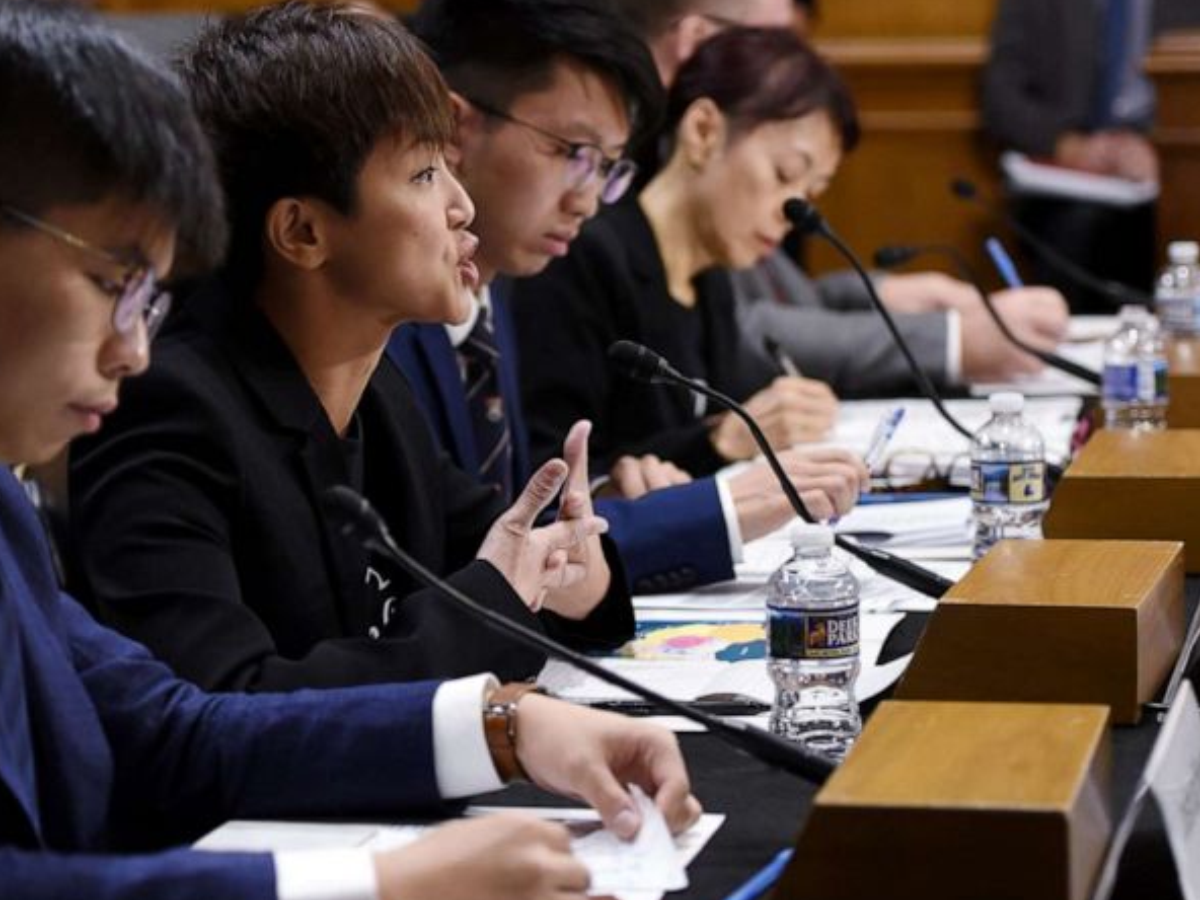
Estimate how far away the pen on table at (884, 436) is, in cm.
330.2
